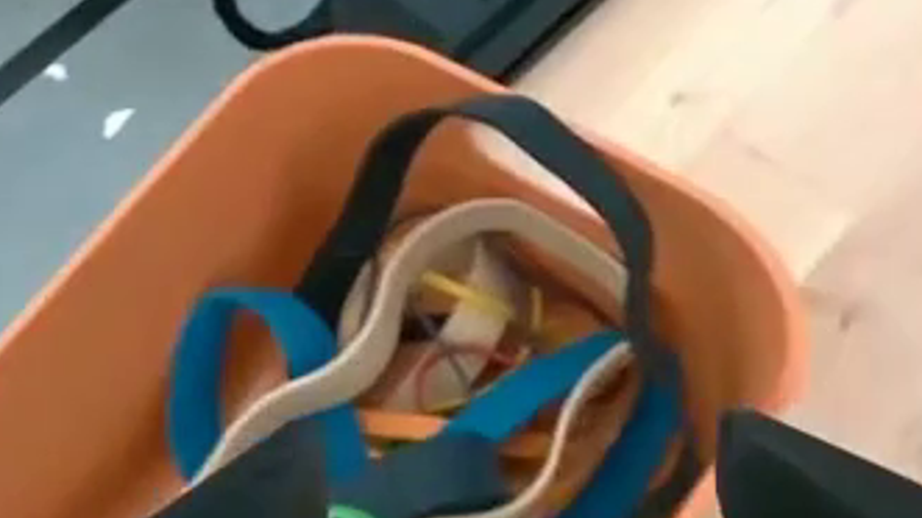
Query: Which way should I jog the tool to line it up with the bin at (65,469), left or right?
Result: Left.
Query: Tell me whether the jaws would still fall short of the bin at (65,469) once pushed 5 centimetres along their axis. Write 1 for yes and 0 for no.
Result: 1
